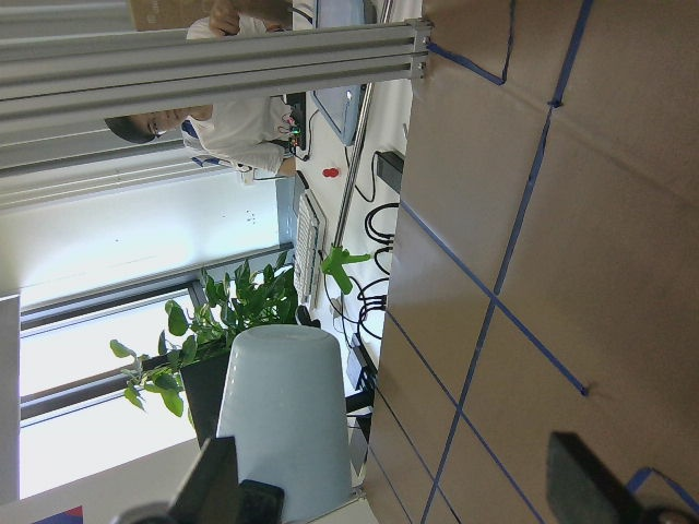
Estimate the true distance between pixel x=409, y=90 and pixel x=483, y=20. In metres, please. 0.298 m.
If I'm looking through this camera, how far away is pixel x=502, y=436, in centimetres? 70.0 cm.
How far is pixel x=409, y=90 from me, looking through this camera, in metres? 0.826 m.
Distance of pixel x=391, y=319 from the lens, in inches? 37.1 in.
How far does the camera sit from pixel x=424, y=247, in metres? 0.765 m.
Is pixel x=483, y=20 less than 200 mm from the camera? No.
